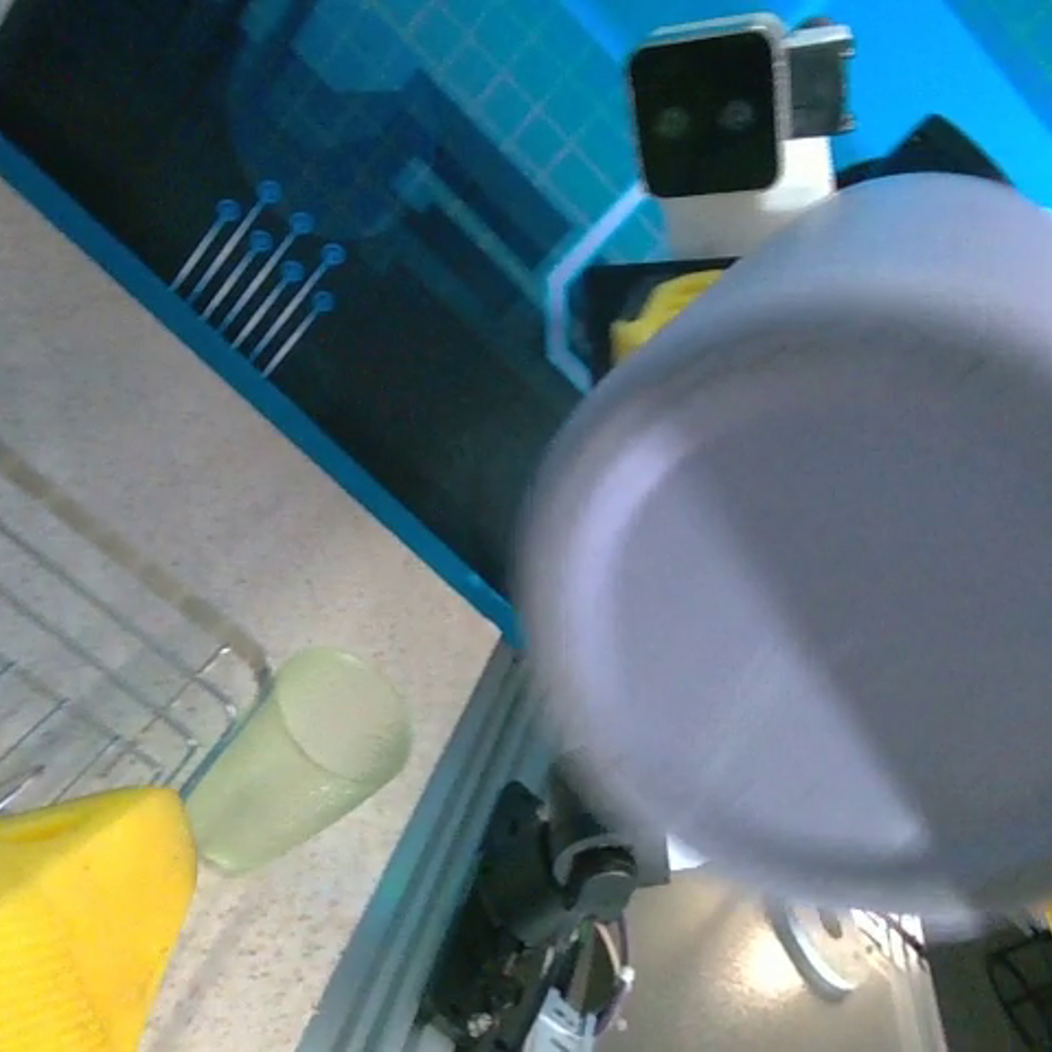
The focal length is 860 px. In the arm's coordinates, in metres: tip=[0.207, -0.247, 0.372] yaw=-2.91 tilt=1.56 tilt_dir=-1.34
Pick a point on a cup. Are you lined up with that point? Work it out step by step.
Cup: pixel (325, 739)
Where the gripper would land if lowered straight down: below the image
Gap right in the image ≈ 0.038 m
Gap up in the image ≈ 0.242 m
Image right, in the arm's axes = (cos(yaw), sin(yaw)) = (cos(-2.91), sin(-2.91)) = (-0.973, -0.230)
Image up, in the arm's axes = (-sin(yaw), cos(yaw)) = (0.230, -0.973)
Move = gap right * image right + gap up * image up = 0.038 * (-0.973, -0.230) + 0.242 * (0.230, -0.973) = (0.019, -0.244) m
Goal = tip + move = (0.207, -0.247) + (0.019, -0.244) = (0.226, -0.491) m
Distance to move = sqrt(0.019^2 + (-0.244)^2) = 0.245 m
Lined up (within 0.02 m)? 0.245 >= 0.02, so no
